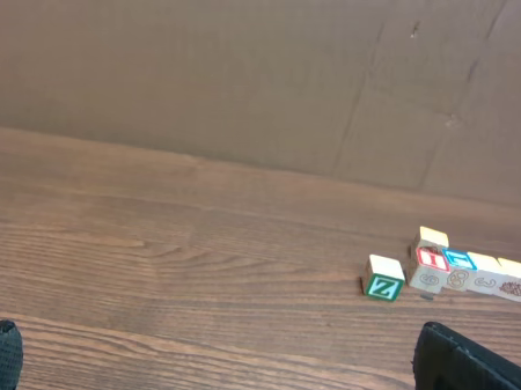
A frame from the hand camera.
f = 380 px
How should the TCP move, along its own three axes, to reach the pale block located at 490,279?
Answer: 29.4 centimetres right, 16.8 centimetres down, 25.1 centimetres forward
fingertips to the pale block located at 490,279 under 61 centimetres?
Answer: Yes
